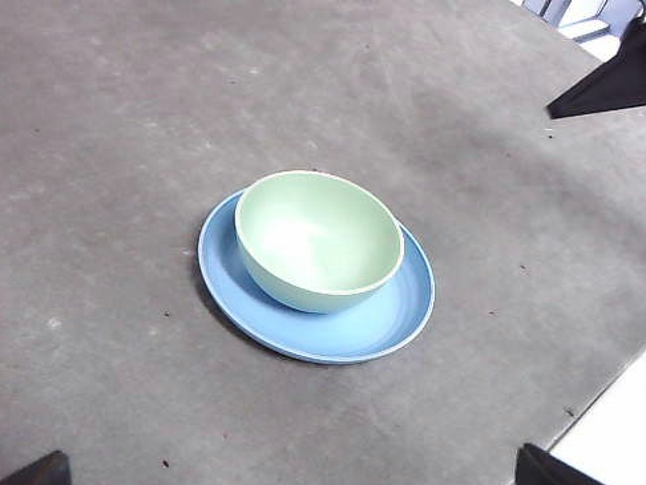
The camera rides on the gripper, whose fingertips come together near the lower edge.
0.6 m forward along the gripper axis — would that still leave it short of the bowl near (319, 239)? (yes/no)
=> no
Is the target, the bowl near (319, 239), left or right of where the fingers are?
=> right
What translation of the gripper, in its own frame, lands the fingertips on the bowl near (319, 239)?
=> 0.020 m to the right / 0.049 m down / 0.416 m forward
